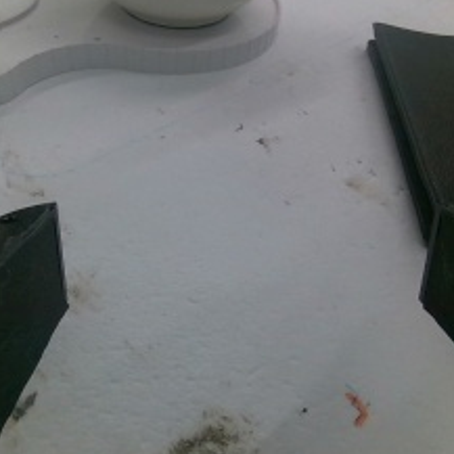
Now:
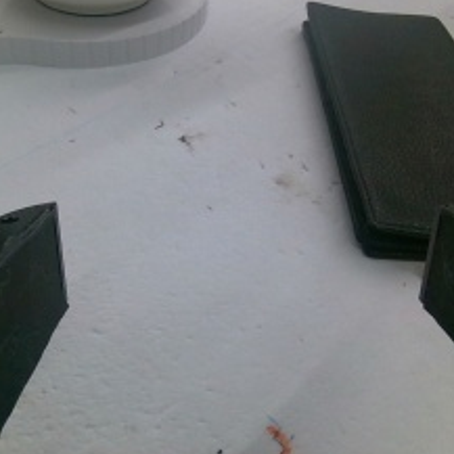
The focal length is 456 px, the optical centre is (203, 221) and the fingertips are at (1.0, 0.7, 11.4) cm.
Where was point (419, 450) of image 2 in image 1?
out of view
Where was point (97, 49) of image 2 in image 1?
[181, 58]
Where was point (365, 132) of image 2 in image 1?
[431, 142]
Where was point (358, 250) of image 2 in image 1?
[424, 248]
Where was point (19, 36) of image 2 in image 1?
[114, 43]
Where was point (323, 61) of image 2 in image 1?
[390, 76]
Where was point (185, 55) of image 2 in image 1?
[259, 67]
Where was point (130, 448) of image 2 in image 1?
[226, 400]
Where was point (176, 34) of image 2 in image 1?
[252, 48]
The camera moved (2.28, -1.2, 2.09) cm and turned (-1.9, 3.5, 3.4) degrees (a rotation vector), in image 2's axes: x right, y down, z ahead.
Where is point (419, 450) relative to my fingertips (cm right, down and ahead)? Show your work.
Same point in image 1: out of view, so can't triangulate
Estimated depth ~ 14.0 cm
Right of the camera = (x - centre x) * depth / focal length = (419 - 203) * 14.0 / 456 = 6.6 cm
Down from the camera = (y - centre y) * depth / focal length = (450 - 221) * 14.0 / 456 = 7.0 cm
From the fingertips = (right, down, depth) - fingertips = (6.6, 7.0, 14.0) - (1.0, 0.7, 11.4) = (5.6, 6.3, 2.6) cm
Between the fingers? no
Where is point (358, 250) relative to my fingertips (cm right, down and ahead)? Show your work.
Same point in image 1: (424, 248)
Lens distortion: small
Without the rotation = (424, 248) rotated by (1.9, -3.5, -3.4) degrees = (391, 220)
Disparity in x = 391 - 358 = 33 px
Pixels from centre = 391 - 203 = 188 px
Depth = (focal length * move right - pixels from centre * move ahead) / disparity = (456 * 2.28 - 188 * 2.09) / 33 = (1039.68 - 392.92) / 33 = 646.76 / 33 = 19.6 cm
Right of the camera = (x - centre x) * depth / focal length = (358 - 203) * 19.6 / 456 = 6.7 cm
Down from the camera = (y - centre y) * depth / focal length = (250 - 221) * 19.6 / 456 = 1.2 cm
From the fingertips = (right, down, depth) - fingertips = (6.7, 1.2, 19.6) - (1.0, 0.7, 11.4) = (5.7, 0.5, 8.2) cm
Between the fingers? no
